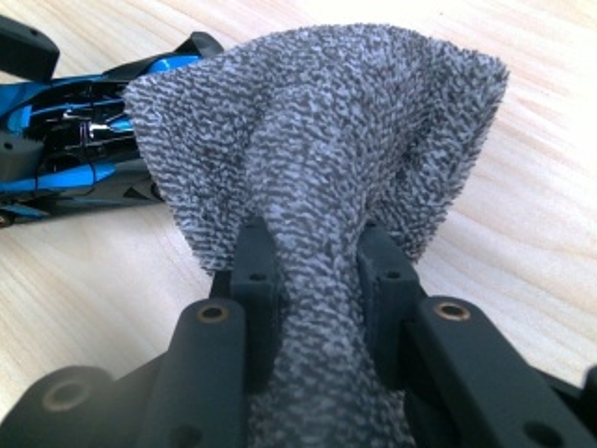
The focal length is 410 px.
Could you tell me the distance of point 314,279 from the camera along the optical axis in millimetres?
74

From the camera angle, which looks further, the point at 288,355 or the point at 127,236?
the point at 127,236

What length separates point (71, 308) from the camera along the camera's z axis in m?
0.17

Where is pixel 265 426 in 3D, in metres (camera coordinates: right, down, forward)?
(-0.006, 0.035, 0.069)

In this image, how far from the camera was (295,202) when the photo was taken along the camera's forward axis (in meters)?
0.08

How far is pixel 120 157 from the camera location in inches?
6.37

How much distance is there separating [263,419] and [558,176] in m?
0.17

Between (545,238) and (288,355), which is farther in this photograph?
(545,238)

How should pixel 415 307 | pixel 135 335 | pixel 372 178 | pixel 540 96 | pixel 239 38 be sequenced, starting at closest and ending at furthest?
pixel 415 307, pixel 372 178, pixel 135 335, pixel 540 96, pixel 239 38

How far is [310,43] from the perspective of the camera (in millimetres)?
93

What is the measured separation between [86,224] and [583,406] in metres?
0.18

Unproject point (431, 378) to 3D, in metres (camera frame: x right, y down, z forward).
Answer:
(0.020, 0.023, 0.062)

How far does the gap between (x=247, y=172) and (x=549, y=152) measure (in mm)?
158

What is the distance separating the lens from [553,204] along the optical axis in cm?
17.7

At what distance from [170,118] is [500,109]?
0.17 m

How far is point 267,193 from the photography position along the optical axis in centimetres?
8.4

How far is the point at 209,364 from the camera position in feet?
0.18

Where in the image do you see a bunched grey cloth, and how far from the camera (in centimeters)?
(325, 140), 8.4 centimeters
